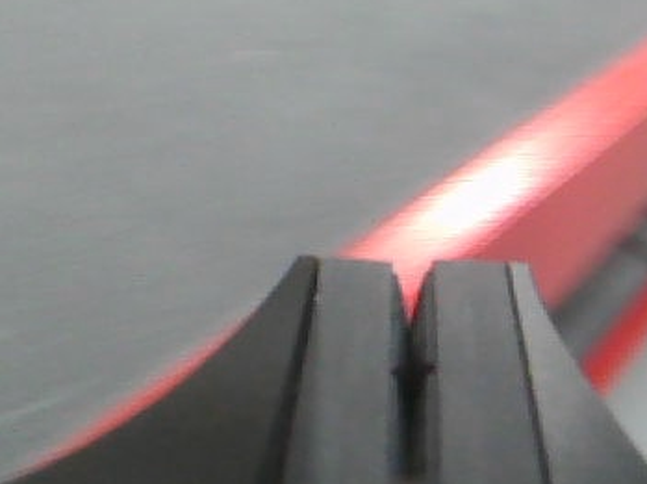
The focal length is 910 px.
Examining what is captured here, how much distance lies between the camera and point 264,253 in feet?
1.019

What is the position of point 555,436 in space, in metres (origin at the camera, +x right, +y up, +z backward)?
(0.022, -0.018, -0.088)

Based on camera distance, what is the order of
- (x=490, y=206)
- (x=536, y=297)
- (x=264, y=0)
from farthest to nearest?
(x=264, y=0), (x=490, y=206), (x=536, y=297)

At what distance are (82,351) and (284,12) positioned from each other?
0.266m

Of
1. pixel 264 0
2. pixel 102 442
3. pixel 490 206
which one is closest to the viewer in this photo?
pixel 102 442

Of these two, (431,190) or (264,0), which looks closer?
(431,190)

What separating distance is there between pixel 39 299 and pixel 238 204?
7.9 cm

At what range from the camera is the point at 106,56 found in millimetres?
428

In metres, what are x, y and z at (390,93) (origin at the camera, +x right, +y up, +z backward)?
(0.030, 0.067, -0.413)

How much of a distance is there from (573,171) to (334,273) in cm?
27.7

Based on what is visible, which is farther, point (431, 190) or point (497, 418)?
point (431, 190)

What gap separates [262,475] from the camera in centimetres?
7.6

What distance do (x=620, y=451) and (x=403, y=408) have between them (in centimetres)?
2.0

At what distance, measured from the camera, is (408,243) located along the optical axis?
0.996 ft

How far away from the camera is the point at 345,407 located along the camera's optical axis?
0.085m

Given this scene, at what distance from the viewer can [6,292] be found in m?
0.296

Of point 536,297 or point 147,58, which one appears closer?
point 536,297

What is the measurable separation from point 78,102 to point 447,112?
15.9 centimetres

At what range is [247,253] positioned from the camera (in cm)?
31.4

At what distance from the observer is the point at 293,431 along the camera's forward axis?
0.086 m

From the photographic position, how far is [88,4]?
0.475 meters

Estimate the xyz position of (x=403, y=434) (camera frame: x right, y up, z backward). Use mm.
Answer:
(7, -16, -81)
